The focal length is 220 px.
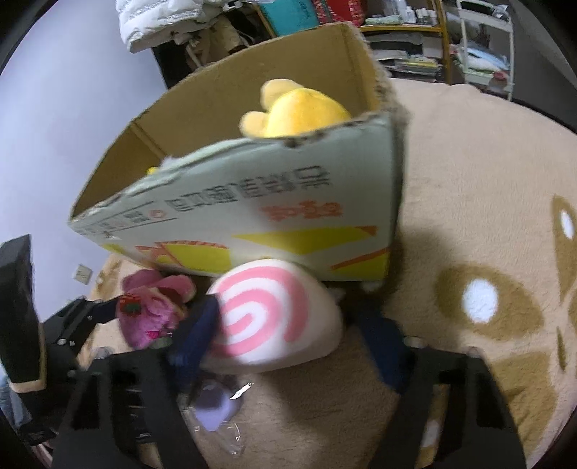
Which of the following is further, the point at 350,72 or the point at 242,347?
the point at 350,72

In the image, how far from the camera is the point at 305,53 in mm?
123

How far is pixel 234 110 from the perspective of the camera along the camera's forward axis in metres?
0.179

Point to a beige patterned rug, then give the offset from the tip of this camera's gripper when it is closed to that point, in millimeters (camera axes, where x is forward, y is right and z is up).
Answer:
[468,180], offset (-1, 142, 83)

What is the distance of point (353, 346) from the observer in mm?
115

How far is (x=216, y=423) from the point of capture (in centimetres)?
10.8

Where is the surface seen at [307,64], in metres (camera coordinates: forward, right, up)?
(0.131, 0.015, 0.134)

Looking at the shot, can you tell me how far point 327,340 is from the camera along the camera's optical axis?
0.091 metres

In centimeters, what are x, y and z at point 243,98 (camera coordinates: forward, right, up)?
(16.6, -4.0, 12.5)

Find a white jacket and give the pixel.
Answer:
(173, 18)

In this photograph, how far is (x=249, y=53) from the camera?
127 mm

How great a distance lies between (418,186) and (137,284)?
237 mm

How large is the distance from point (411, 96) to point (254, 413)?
0.356 meters

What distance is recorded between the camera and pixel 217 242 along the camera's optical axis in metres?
0.100

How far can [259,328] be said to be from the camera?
0.090 metres

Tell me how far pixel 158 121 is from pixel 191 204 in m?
0.199

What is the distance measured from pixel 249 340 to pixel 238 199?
0.061 m

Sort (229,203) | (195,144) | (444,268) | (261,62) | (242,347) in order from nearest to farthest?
(229,203)
(242,347)
(444,268)
(261,62)
(195,144)

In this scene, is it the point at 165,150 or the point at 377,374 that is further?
the point at 165,150
